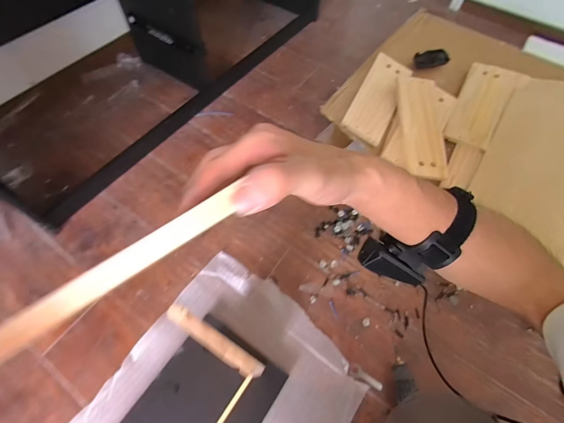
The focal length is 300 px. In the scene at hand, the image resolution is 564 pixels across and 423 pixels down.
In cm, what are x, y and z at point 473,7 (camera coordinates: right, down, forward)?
(72.4, -77.2, 112.6)

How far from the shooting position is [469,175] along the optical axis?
0.71m

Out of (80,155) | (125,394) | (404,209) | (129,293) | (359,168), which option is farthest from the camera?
(80,155)

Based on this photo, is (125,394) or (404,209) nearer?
(404,209)

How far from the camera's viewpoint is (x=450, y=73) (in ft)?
2.83

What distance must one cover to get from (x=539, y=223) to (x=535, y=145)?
0.662 ft

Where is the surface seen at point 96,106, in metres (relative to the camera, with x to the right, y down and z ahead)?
(-0.560, -0.318, 0.900)

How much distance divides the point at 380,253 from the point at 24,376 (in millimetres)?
710

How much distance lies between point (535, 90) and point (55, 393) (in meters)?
1.25

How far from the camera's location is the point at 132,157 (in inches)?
32.33

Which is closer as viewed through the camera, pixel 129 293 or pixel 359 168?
pixel 359 168

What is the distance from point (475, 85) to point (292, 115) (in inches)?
20.41

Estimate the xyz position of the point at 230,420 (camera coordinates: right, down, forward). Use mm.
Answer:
(-91, 371, 527)

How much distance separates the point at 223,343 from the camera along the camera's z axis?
32.6 cm

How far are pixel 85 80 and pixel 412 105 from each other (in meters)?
0.98

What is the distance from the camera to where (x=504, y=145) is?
0.83 meters

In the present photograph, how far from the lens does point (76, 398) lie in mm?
566

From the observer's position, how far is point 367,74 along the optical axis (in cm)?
81.2

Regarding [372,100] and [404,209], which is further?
[372,100]

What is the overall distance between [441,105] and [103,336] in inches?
38.84

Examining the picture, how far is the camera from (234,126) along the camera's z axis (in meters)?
0.90

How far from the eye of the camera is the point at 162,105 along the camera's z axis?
94.1cm

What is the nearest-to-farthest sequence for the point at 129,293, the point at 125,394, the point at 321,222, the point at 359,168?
the point at 359,168 → the point at 125,394 → the point at 129,293 → the point at 321,222
